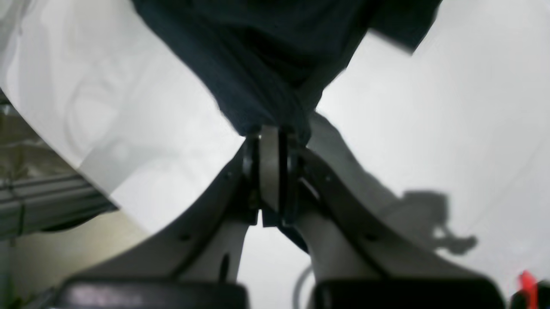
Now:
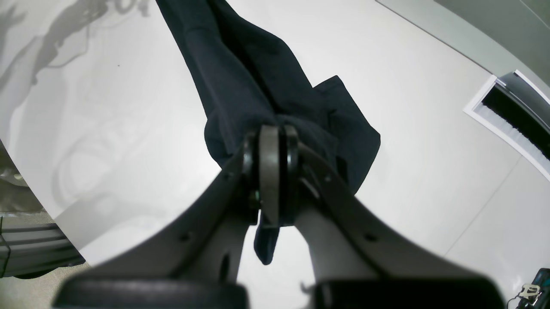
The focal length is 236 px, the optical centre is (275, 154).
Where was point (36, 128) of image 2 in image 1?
[35, 78]
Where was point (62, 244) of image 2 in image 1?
[90, 191]
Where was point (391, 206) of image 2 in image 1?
[449, 121]
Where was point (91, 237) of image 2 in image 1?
[116, 183]
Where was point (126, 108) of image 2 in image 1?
[116, 39]
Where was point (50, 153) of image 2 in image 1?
[55, 103]
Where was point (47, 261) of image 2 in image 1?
[79, 209]
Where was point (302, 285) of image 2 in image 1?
hidden
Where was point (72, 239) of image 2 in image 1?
[98, 187]
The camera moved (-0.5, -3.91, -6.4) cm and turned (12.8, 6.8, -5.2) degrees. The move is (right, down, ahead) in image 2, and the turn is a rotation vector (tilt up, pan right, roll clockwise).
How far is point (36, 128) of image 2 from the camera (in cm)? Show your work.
Same point in image 1: (35, 78)
Lens distortion: small
Corrected for the turn = (35, 78) rotated by (-12.8, -6.8, 5.2) degrees = (-6, 103)
Parallax in x = -6 − 36 = -42 px
Pixels from centre = -6 − 275 = -281 px
Depth = (focal length × move right − pixels from centre × move ahead) / parallax = (236 × (-0.5) − (-281) × (-6.4)) / (-42) = (-118 − 1798.4) / (-42) = -1916.4 / (-42) = 45.6 cm
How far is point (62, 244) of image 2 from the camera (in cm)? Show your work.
Same point in image 1: (90, 191)
Lens distortion: small
Corrected for the turn = (90, 191) rotated by (-12.8, -6.8, 5.2) degrees = (21, 234)
Parallax in x = 21 − 62 = -41 px
Pixels from centre = 21 − 275 = -254 px
Depth = (focal length × move right − pixels from centre × move ahead) / parallax = (236 × (-0.5) − (-254) × (-6.4)) / (-41) = (-118 − 1625.6) / (-41) = -1743.6 / (-41) = 42.5 cm
